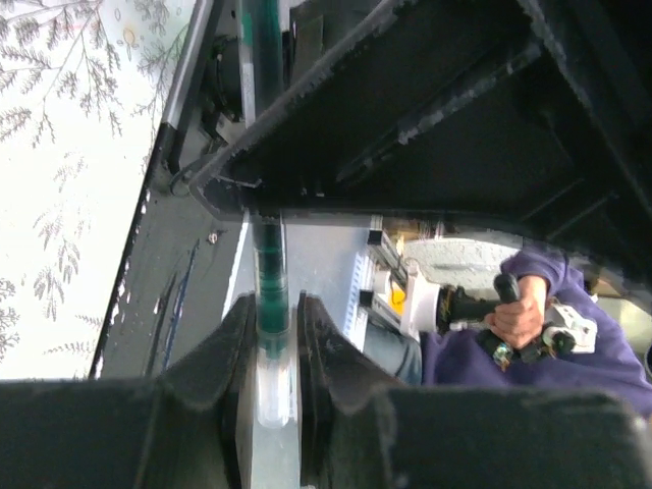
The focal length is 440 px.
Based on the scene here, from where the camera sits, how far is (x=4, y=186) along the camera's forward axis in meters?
0.206

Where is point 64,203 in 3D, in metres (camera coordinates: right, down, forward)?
(-0.150, -0.024, 0.238)

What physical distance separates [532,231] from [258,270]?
0.225 ft

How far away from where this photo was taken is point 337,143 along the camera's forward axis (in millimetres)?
101

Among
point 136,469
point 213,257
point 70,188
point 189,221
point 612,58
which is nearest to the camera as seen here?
point 136,469

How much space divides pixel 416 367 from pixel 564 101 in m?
1.046

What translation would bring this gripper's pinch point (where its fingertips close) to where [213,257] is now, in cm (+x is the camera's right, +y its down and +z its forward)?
(-8.2, -0.9, 22.3)

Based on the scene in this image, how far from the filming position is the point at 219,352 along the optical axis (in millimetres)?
89

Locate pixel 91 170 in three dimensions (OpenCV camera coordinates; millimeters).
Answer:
(-142, -45, 253)

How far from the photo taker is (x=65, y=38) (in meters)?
0.232

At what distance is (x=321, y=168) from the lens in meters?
0.105

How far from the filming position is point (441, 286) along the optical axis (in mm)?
1042

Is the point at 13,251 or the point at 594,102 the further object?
the point at 13,251

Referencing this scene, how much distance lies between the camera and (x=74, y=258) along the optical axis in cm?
24.6

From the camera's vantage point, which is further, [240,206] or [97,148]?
[97,148]

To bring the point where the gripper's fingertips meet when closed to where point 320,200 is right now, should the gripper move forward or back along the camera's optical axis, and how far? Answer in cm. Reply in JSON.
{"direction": "back", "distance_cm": 4.0}

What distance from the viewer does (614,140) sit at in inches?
3.42

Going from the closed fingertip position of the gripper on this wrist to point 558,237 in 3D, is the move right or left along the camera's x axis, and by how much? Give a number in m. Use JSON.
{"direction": "right", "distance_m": 0.068}

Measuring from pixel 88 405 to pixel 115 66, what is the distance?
288 mm

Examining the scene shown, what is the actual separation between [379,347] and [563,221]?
82.4 cm

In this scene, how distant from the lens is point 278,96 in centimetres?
9.6

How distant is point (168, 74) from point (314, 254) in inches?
12.25

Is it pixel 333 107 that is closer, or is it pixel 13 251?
pixel 333 107

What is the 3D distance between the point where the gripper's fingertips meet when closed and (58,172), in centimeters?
17.1

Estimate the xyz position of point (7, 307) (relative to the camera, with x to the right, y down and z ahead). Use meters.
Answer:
(-0.165, 0.032, 0.211)

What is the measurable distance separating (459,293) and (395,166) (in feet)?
3.216

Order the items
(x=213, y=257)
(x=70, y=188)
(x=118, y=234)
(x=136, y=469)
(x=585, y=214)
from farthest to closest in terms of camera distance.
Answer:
(x=213, y=257)
(x=118, y=234)
(x=70, y=188)
(x=585, y=214)
(x=136, y=469)
